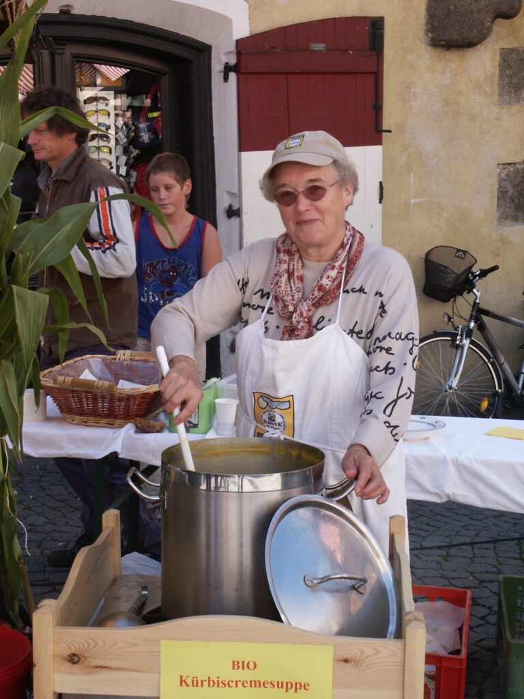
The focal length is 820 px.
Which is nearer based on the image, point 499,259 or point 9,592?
point 9,592

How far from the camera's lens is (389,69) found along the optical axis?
5770 mm

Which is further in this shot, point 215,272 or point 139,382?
point 139,382

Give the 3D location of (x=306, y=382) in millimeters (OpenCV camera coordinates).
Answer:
(103, 76, 1896)

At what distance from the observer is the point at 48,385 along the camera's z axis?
282cm

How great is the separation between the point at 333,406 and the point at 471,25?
15.4 ft

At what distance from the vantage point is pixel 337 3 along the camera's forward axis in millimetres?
5605

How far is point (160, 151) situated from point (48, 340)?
2962mm

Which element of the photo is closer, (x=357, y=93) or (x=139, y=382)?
(x=139, y=382)

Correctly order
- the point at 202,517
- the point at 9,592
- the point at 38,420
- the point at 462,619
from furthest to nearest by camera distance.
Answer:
1. the point at 38,420
2. the point at 462,619
3. the point at 9,592
4. the point at 202,517

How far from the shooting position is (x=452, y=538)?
4090 millimetres

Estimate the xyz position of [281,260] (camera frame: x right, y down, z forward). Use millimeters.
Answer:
(47, -214, 1976)

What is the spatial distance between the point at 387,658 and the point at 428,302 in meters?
5.09

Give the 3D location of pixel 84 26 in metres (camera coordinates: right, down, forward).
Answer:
(-1.19, -2.18, 5.53)

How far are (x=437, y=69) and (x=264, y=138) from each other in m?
1.35

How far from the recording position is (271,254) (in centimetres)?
203

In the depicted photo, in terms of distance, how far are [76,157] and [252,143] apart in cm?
230

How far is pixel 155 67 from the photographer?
5.90 metres

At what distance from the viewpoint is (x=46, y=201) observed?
3.59m

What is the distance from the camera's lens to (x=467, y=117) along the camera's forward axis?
586 centimetres

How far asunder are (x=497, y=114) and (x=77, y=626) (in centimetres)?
543

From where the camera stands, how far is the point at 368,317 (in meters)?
1.87

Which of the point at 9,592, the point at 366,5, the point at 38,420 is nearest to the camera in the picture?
the point at 9,592
